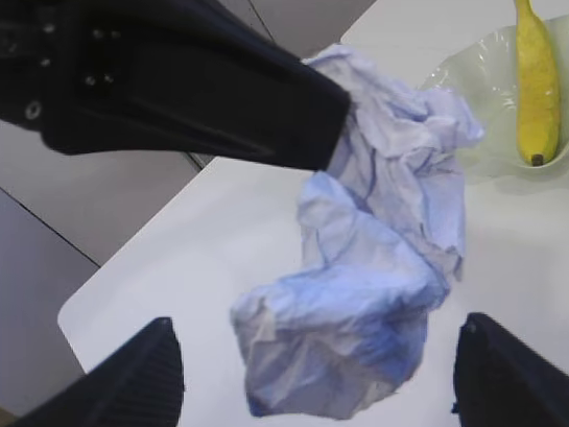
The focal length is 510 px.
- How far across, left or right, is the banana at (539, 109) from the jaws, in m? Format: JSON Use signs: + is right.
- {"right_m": 0.221}
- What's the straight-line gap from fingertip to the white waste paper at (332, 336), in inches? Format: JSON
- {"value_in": 0.8}
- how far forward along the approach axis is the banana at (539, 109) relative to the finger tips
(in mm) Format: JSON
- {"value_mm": 385}
